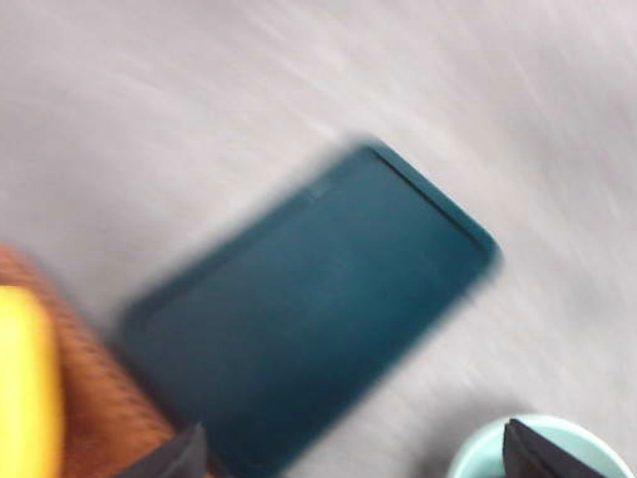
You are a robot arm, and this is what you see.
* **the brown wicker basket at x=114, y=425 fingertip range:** 0.27 metres
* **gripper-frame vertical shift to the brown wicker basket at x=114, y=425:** down: 0.12 metres
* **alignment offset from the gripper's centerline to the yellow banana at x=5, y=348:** left: 0.20 metres, down: 0.07 metres
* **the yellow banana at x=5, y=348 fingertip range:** 0.28 metres
